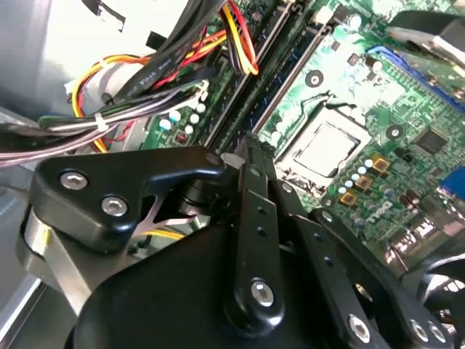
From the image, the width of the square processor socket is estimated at 5.5 cm.
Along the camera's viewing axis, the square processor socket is 20.9 cm out.
